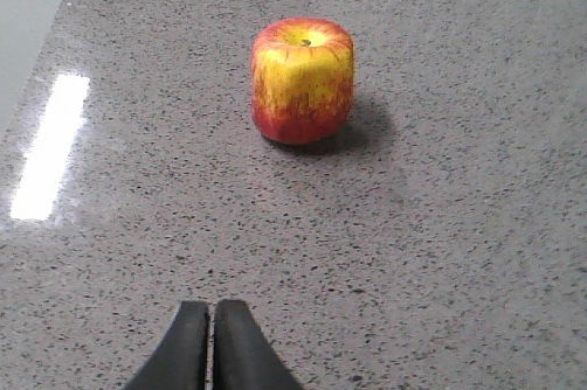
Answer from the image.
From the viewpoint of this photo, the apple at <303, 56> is 13 in away.
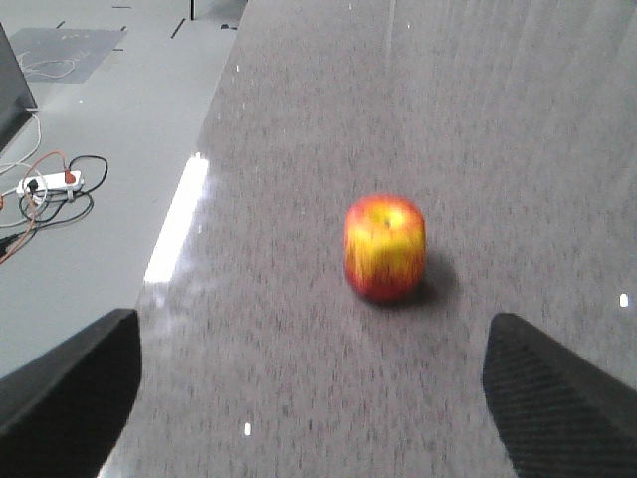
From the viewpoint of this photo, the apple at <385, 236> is 14 in away.
